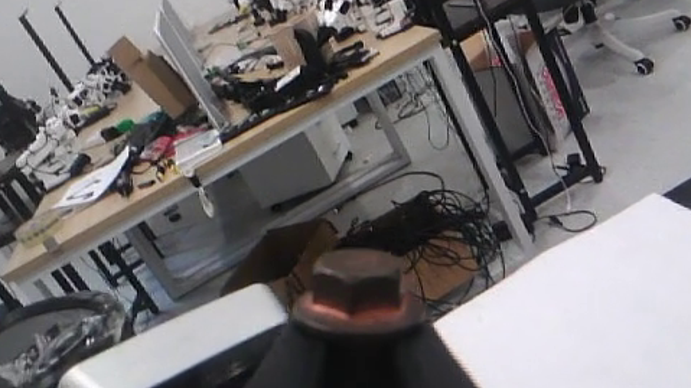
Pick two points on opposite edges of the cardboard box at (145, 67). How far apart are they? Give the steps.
Physical size ≈ 27.2 cm
Edge pixels: (118, 40), (186, 108)
Size in the image = √((186 − 118)² + (108 − 40)²) = 96 px
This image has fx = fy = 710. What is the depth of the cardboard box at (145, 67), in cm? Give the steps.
Distance = focal length × physical size / size in the image = 710 × 27.2 / 96 = 201.2 cm
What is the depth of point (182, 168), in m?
1.724
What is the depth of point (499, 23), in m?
2.417
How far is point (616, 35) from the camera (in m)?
3.125
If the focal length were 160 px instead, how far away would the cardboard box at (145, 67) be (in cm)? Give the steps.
Distance = focal length × physical size / size in the image = 160 × 27.2 / 96 = 45.3 cm
